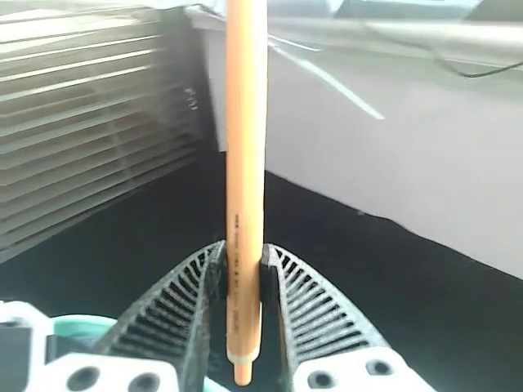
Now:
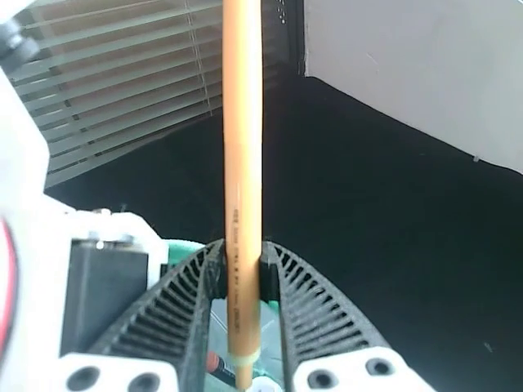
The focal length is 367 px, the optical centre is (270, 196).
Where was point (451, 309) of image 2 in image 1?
hidden
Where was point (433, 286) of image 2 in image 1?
hidden
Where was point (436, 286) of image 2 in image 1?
hidden
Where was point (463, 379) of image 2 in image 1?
out of view
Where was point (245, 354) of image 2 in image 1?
moved
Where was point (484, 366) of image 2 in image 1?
out of view
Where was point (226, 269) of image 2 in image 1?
moved
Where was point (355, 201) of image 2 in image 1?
hidden
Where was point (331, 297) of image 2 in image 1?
on the gripper
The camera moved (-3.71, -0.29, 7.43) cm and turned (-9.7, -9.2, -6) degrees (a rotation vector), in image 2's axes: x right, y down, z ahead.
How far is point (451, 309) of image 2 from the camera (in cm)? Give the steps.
In image 1: hidden, so can't triangulate
Depth ≈ 38.4 cm
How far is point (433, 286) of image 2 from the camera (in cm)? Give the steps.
In image 1: hidden, so can't triangulate
Depth ≈ 40.5 cm
